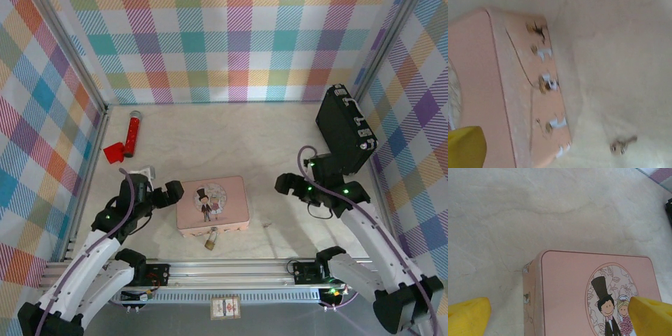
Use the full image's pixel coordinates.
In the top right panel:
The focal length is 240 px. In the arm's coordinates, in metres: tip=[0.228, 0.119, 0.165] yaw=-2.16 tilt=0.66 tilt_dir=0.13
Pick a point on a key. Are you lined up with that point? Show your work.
Key: pixel (622, 145)
Where the gripper would land if lowered vertically: (669, 86)
Offset right in the picture ~ -0.050 m
Offset up in the picture ~ -0.066 m
Picture right, in the arm's axes = (cos(yaw), sin(yaw)) = (cos(-2.16), sin(-2.16)) = (-0.556, -0.831)
Picture up, in the arm's axes = (-sin(yaw), cos(yaw)) = (0.831, -0.556)
Move = offset right * picture right + offset up * picture up = -0.050 * (-0.556, -0.831) + (-0.066) * (0.831, -0.556) = (-0.027, 0.078) m
New position = tip + move = (0.228, 0.119) + (-0.027, 0.078) = (0.201, 0.197) m
Length of the move = sqrt((-0.027)**2 + 0.078**2) = 0.083 m
Lined up (within 0.02 m)? 0.083 >= 0.02, so no
